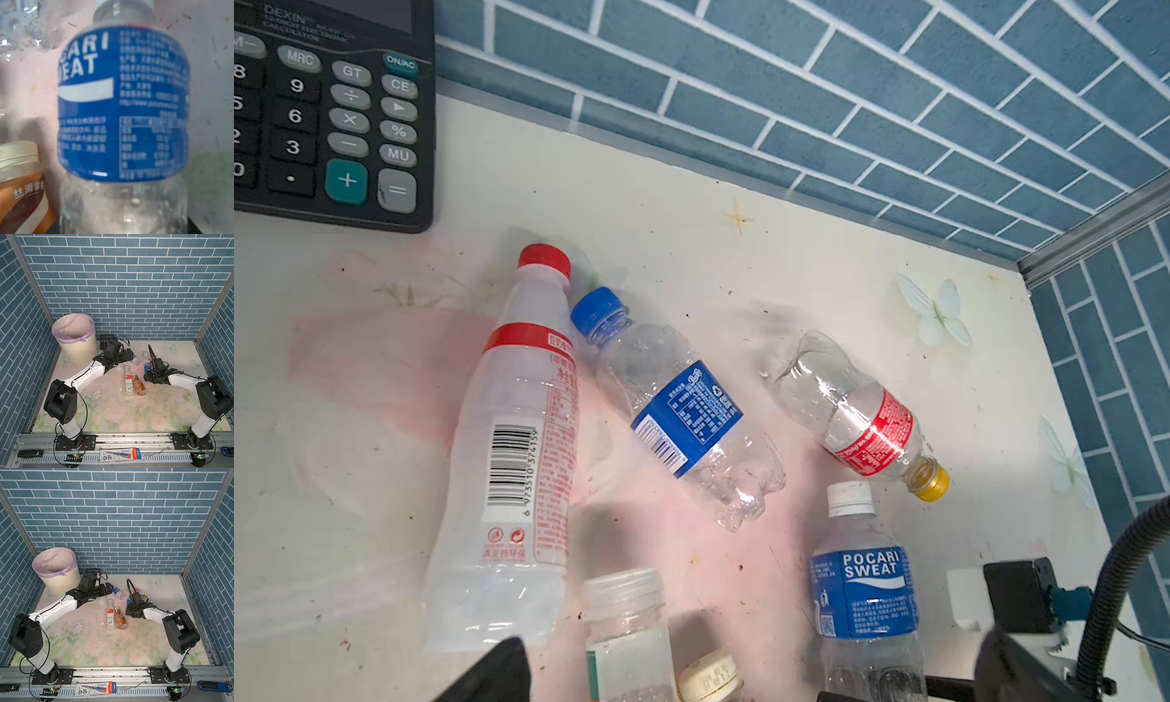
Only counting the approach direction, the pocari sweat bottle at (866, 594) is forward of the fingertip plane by 131 mm.
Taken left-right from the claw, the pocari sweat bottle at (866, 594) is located 72 mm to the right.
